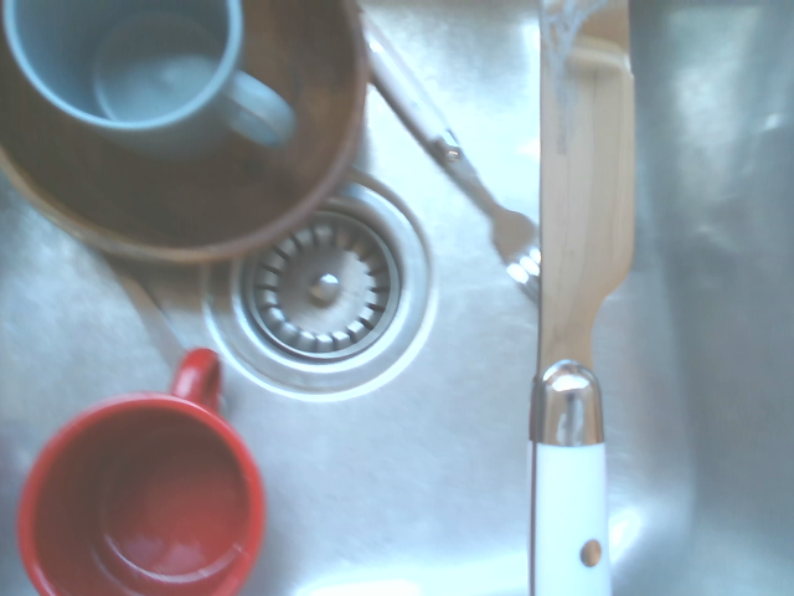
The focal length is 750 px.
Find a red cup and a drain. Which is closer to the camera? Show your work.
Red cup: at (138, 503), depth ≈ 36.0 cm
Drain: at (324, 289), depth ≈ 40.4 cm
Comparison: 36.0 < 40.4
Closer: red cup
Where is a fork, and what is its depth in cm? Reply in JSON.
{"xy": [453, 163], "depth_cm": 39.3}
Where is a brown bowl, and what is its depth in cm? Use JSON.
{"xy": [187, 186], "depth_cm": 37.6}
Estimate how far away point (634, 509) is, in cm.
37.8
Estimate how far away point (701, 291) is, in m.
0.350
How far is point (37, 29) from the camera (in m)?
0.313
